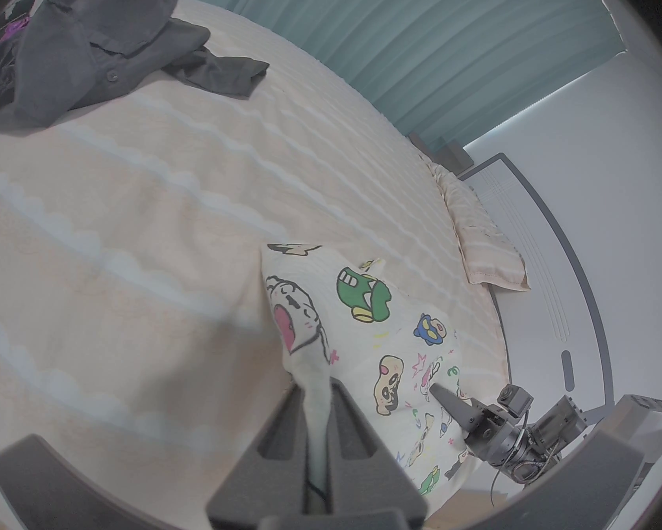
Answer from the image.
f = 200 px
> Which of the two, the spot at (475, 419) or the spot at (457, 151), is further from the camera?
My answer is the spot at (457, 151).
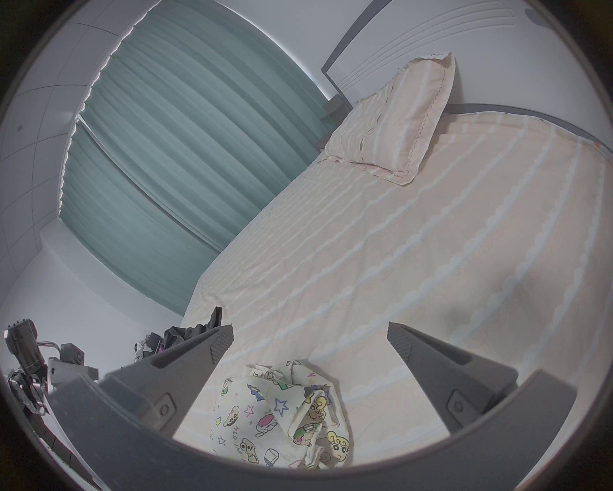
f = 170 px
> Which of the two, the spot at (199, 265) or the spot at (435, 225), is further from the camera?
My answer is the spot at (199, 265).
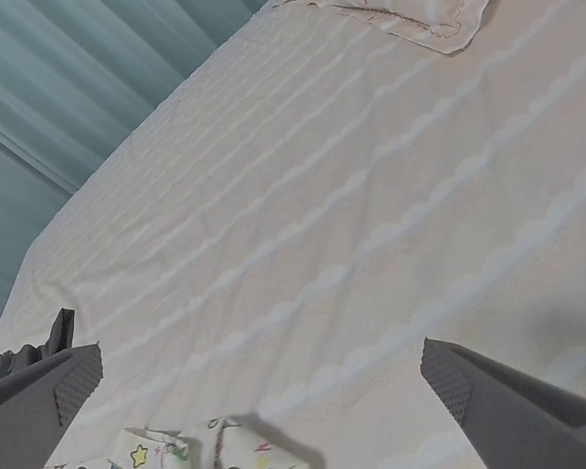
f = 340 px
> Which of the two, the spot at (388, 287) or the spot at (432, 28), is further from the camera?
My answer is the spot at (432, 28).
